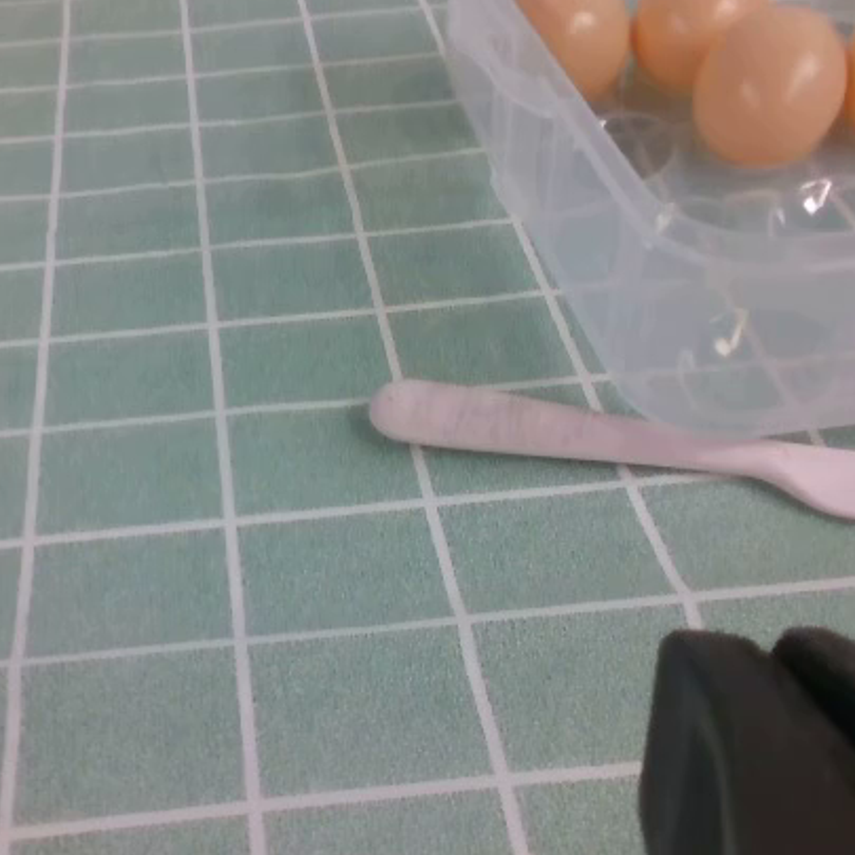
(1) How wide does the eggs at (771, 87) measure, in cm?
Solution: Maybe 4cm.
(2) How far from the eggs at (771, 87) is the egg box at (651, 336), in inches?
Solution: About 5in.
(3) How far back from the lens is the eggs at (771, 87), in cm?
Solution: 38cm from the camera.
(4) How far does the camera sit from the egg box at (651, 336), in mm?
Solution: About 295mm from the camera.
